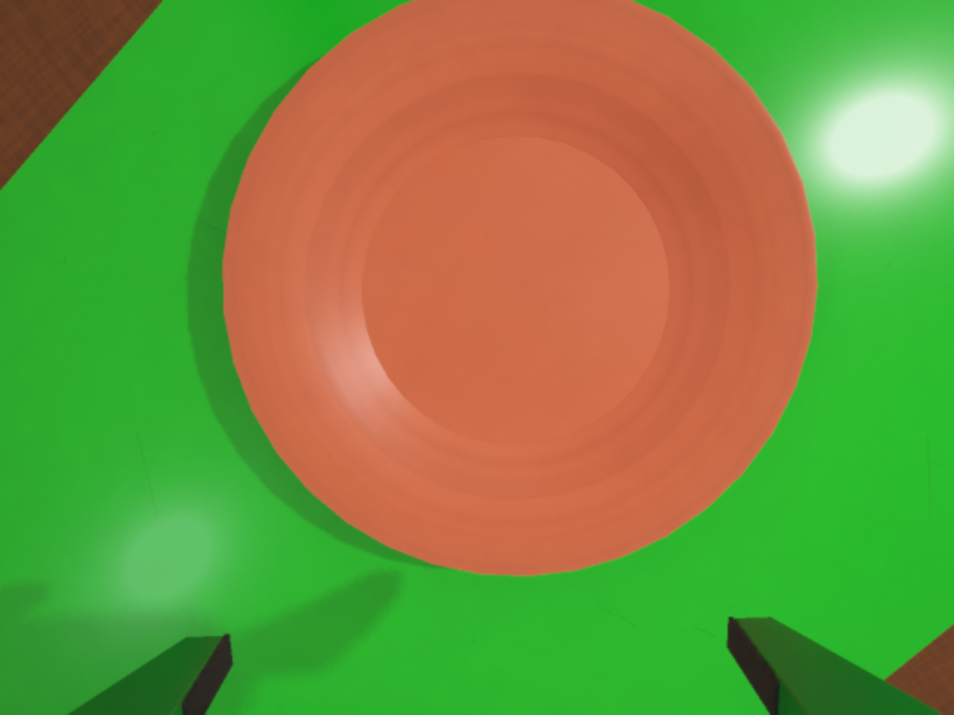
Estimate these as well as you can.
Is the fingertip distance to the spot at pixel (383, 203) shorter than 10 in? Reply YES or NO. YES
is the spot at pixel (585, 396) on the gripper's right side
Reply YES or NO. YES
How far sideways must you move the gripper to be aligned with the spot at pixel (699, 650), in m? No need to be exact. right 0.08 m
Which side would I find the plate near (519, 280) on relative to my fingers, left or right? right
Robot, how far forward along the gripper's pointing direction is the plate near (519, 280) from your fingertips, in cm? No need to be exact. 9 cm
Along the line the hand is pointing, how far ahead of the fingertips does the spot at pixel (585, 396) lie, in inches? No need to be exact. 4 in
